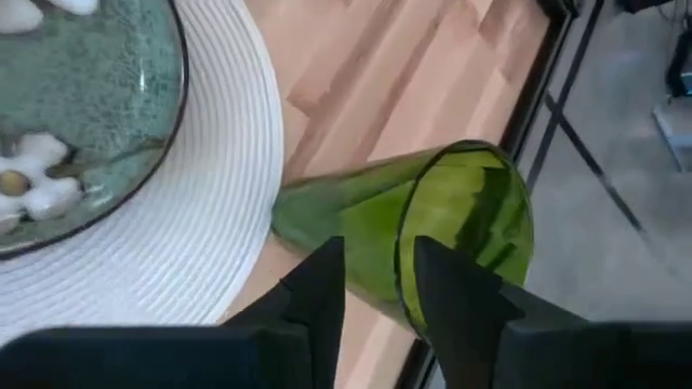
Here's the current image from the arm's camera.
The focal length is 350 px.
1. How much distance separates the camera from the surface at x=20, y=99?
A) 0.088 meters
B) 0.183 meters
B) 0.183 meters
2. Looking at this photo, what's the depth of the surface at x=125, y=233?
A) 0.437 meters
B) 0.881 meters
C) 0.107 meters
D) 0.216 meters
D) 0.216 meters
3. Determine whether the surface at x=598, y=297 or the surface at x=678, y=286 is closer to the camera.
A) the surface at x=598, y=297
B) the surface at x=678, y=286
A) the surface at x=598, y=297
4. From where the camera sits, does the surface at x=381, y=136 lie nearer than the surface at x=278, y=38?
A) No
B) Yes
A) No
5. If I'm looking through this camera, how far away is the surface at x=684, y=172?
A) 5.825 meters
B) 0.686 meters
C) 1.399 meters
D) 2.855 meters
D) 2.855 meters
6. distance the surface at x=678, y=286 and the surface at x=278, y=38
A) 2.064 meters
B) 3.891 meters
B) 3.891 meters
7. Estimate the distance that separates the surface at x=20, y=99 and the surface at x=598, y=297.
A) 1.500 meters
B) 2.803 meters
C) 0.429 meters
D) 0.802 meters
B) 2.803 meters
